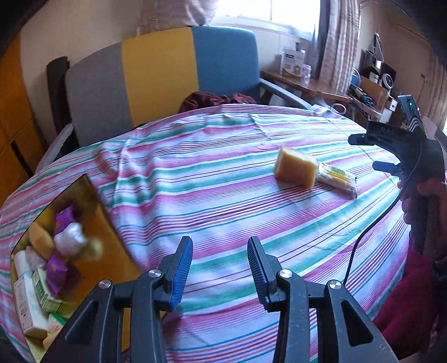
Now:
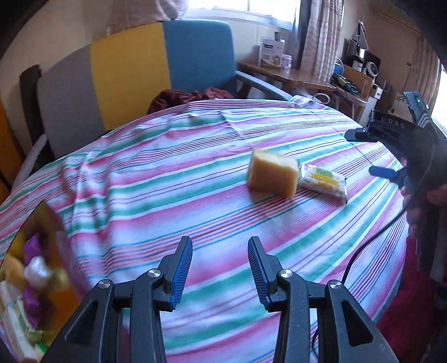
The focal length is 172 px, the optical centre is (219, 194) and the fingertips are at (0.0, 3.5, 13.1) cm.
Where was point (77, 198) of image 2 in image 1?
[119, 176]
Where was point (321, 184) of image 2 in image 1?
[335, 180]
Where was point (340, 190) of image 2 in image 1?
[351, 186]
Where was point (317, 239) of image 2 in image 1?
[331, 222]
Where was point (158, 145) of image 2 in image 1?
[197, 138]
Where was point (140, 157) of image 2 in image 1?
[181, 147]
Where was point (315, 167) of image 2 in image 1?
[331, 166]
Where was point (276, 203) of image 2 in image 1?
[298, 191]
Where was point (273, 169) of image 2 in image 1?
[298, 164]
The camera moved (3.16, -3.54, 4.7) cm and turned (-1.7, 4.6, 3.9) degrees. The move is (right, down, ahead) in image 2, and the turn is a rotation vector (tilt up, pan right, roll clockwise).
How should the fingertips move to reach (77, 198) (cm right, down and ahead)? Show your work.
In image 1: (119, 176)
Lens distortion: too large to triangulate
Estimated depth: about 22.5 cm
Right of the camera: about -25.0 cm
Down from the camera: about 0.6 cm
Offset = (right, down, depth) - fingertips = (-25.0, 0.6, 22.5) - (0.0, 3.5, 13.1) = (-25.0, -2.9, 9.4) cm
Would closing now pinch that exact spot? no
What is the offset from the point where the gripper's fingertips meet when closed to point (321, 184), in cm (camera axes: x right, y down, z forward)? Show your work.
In image 1: (335, 180)
Lens distortion: too large to triangulate
Estimated depth: about 24.9 cm
Right of the camera: about 16.8 cm
Down from the camera: about -1.7 cm
Offset = (right, down, depth) - fingertips = (16.8, -1.7, 24.9) - (0.0, 3.5, 13.1) = (16.8, -5.2, 11.8) cm
Would closing now pinch that exact spot? no
